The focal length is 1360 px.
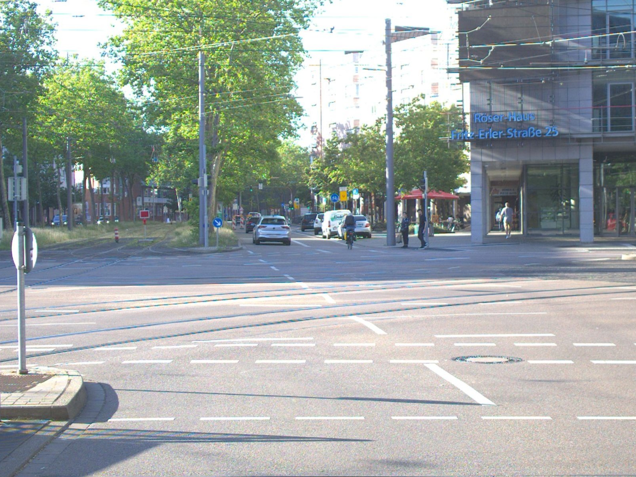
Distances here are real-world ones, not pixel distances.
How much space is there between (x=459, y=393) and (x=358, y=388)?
93 centimetres

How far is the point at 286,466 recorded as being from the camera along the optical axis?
8.39 metres

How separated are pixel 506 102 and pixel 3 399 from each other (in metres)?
55.8

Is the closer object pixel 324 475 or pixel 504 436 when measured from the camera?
pixel 324 475

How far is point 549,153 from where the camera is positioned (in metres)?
63.4

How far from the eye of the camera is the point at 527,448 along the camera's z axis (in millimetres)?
8962

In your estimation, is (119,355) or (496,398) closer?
(496,398)

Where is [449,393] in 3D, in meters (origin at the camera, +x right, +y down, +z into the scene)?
(1.14, 1.34, 11.85)

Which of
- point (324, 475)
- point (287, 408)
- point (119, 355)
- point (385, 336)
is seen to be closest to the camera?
point (324, 475)

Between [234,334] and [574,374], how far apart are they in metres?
5.90

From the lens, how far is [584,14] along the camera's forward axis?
205 feet

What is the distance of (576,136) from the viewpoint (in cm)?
6197

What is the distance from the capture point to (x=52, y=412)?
33.3ft

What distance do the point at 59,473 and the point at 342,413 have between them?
302 centimetres

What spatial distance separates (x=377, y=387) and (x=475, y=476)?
4.12 m

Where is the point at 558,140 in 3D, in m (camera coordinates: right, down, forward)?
(11.19, -4.51, 63.18)

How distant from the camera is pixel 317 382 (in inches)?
495

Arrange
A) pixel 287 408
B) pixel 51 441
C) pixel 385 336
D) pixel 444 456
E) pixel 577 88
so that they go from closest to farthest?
pixel 444 456 → pixel 51 441 → pixel 287 408 → pixel 385 336 → pixel 577 88

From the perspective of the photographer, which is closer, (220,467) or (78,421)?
(220,467)

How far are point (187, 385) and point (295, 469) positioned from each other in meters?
4.28

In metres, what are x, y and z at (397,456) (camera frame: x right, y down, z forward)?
(0.51, 1.38, 8.67)

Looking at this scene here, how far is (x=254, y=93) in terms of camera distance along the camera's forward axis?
76.0 metres

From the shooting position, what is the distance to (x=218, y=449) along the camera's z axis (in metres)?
8.97
